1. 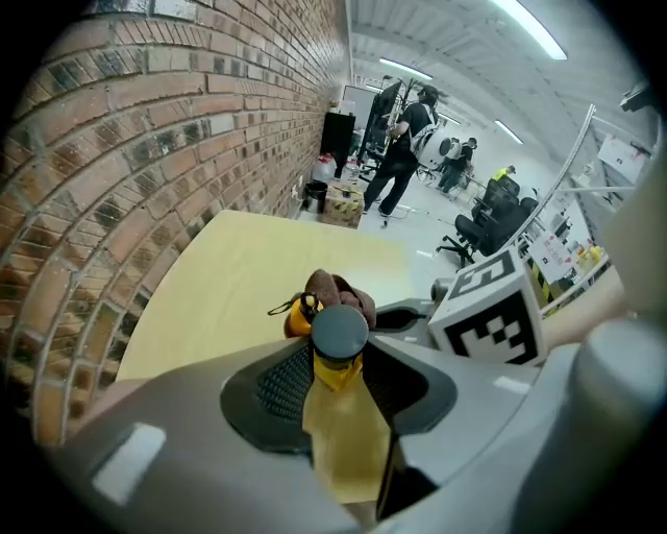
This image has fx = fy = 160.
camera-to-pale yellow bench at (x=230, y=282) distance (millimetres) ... 299
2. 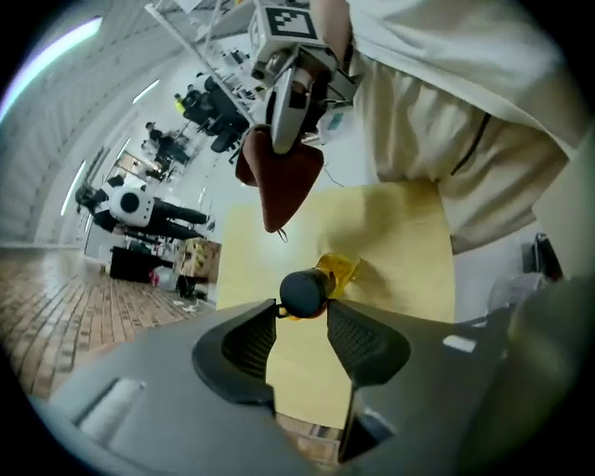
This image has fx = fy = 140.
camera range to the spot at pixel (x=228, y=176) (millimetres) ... 1884
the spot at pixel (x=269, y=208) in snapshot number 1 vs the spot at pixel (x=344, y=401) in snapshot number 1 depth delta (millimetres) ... 664
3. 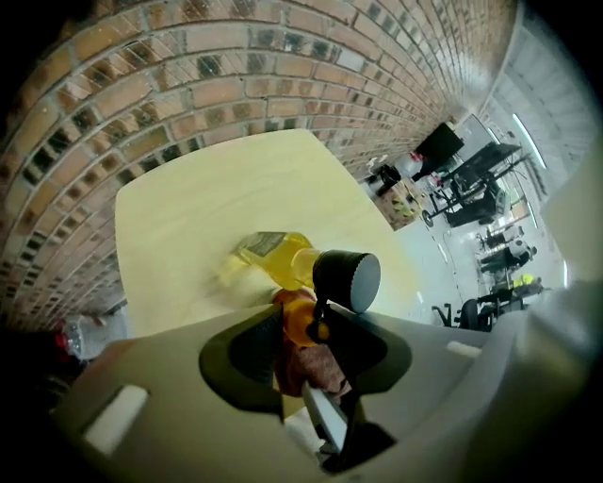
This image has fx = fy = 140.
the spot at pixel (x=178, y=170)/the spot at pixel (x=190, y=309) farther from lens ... spot at pixel (x=178, y=170)
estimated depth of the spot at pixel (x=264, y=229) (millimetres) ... 262
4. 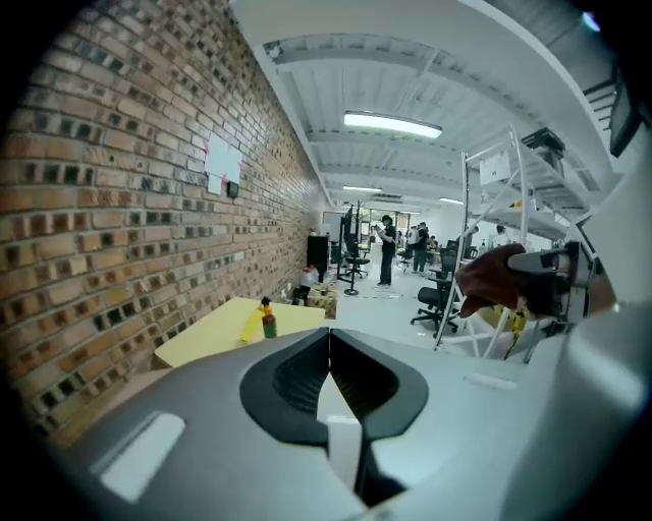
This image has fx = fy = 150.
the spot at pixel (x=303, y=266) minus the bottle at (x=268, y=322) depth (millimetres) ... 2232
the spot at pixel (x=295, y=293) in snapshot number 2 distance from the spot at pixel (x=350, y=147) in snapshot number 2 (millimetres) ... 1513
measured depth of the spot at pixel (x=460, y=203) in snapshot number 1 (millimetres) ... 3274
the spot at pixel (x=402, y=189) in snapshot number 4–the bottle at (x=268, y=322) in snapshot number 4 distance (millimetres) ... 4644
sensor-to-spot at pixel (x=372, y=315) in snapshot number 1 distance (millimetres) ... 181
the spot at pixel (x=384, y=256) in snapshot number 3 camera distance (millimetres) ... 318
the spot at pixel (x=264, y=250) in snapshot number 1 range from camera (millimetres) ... 368
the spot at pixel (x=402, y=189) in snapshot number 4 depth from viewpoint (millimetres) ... 3936
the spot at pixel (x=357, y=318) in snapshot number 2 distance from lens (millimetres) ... 65
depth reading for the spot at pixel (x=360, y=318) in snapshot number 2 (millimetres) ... 64
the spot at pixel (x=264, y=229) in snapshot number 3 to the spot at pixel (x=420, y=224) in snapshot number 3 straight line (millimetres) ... 2185
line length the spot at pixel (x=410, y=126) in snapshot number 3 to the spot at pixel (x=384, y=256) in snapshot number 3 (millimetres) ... 1290
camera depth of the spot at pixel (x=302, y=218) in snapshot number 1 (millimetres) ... 1648
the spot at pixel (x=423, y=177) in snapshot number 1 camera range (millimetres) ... 3793
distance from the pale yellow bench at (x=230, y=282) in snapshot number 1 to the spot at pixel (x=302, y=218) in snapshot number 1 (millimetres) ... 1447
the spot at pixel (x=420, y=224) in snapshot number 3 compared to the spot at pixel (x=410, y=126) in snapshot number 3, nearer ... spot at pixel (x=410, y=126) in snapshot number 3
